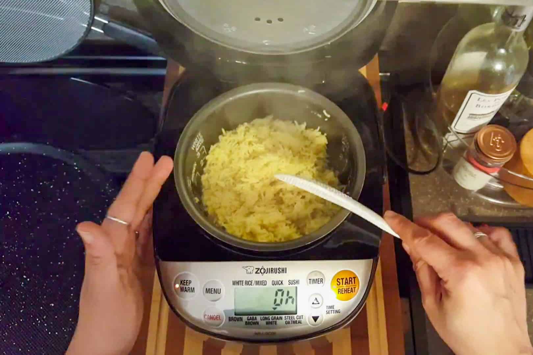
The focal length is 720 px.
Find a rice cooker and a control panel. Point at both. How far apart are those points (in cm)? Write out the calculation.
Rice cooker: at (257, 269), depth ≈ 75.1 cm
Control panel: at (266, 296), depth ≈ 74.7 cm
Difference across the image ≈ 2.9 cm
Depth difference = 75.1 - 74.7 = 0.4 cm
Total distance = sqrt(difference across the image^2 + depth difference^2) = sqrt(2.9^2 + 0.4^2) = 2.9 cm
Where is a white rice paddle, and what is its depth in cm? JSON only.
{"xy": [338, 200], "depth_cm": 73.6}
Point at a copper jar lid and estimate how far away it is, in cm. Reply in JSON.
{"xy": [495, 143], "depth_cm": 80.6}
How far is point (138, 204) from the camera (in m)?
0.75
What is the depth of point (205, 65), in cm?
81.4
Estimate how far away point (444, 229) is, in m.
0.71
